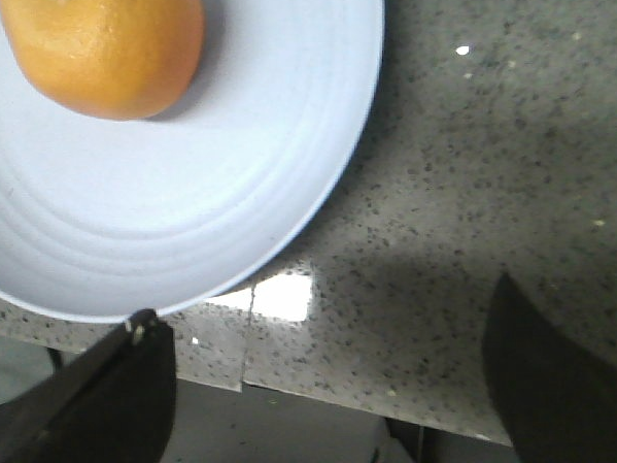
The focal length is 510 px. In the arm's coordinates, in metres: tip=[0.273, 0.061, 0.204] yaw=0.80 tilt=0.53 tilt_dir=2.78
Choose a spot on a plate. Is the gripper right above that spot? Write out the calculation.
Plate: pixel (117, 218)
Spot straight below the gripper: (378, 309)
Error right in the picture ≈ -0.114 m
Error up in the picture ≈ 0.041 m
Picture right, in the arm's axes = (cos(yaw), sin(yaw)) = (cos(0.80), sin(0.80)) = (0.697, 0.717)
Picture up, in the arm's axes = (-sin(yaw), cos(yaw)) = (-0.717, 0.697)
Move = error right × picture right + error up × picture up = -0.114 × (0.697, 0.717) + 0.041 × (-0.717, 0.697) = (-0.109, -0.053) m
Target = tip + move = (0.273, 0.061) + (-0.109, -0.053) = (0.164, 0.008) m
Distance to move = √((-0.109)² + (-0.053)²) = 0.121 m
Lined up (within 0.02 m)? 0.121 ≥ 0.02, so no
